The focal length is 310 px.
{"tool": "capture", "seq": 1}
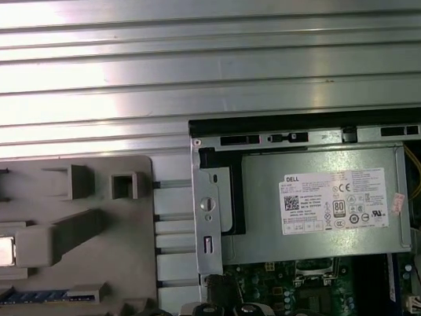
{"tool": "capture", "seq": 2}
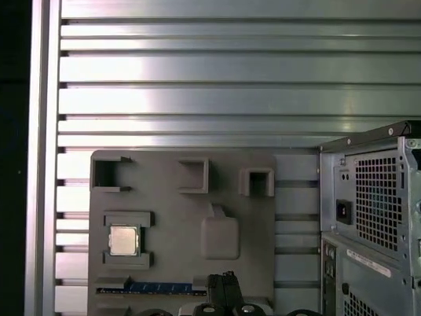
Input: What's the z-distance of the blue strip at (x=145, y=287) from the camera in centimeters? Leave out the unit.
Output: 34.5
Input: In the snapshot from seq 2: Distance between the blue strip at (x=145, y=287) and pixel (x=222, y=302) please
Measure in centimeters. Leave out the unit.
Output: 24.9
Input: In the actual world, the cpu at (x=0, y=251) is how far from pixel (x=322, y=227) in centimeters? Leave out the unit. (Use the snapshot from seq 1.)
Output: 34.7
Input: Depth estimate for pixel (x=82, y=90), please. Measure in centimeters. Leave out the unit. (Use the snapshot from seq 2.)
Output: 38.0
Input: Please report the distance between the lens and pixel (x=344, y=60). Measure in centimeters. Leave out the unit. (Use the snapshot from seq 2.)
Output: 38.4
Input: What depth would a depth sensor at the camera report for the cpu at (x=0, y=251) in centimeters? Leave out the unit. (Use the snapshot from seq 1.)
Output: 34.4
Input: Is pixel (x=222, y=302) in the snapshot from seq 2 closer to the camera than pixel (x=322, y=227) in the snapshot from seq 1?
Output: yes
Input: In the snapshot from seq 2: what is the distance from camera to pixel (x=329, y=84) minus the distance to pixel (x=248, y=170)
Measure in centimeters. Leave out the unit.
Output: 5.3
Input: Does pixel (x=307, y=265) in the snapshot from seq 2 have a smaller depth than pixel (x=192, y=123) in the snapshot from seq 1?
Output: no
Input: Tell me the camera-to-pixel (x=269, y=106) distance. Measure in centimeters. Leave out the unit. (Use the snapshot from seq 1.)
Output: 38.5
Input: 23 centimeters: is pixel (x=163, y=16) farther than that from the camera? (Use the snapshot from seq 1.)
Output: yes
